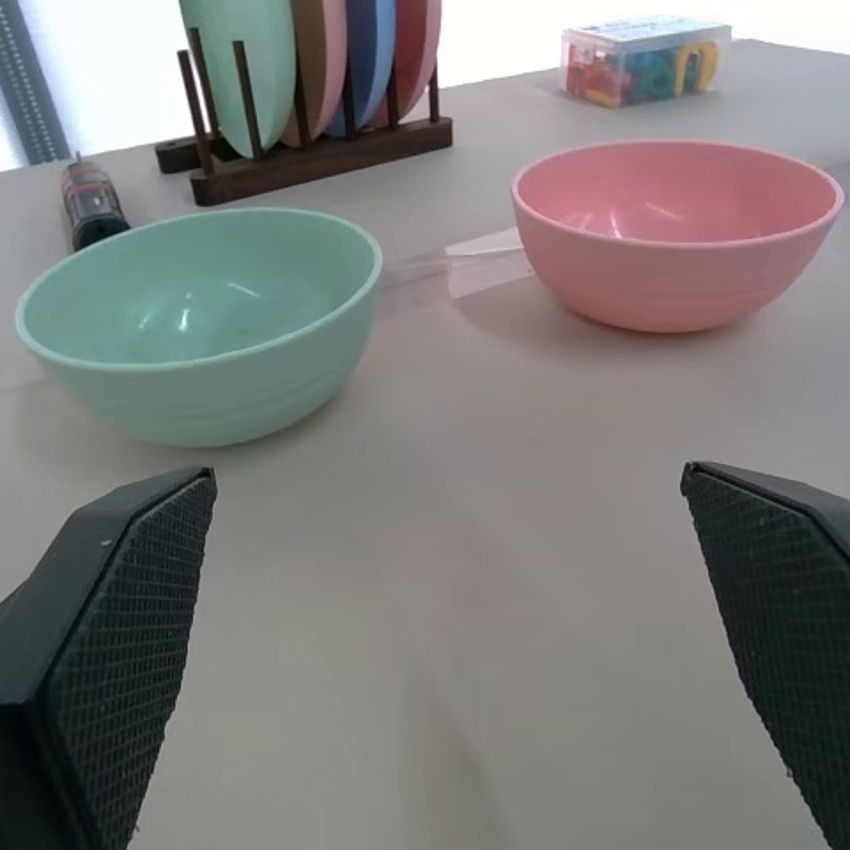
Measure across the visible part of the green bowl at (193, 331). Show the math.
Actual size ≈ 11.9 cm
Edge pixels: (35, 354), (373, 306)
Size in pixels = √((373 − 35)² + (354 − 306)²) = 341 px
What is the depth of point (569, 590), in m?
0.198
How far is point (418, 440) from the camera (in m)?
0.261
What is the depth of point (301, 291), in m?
0.327
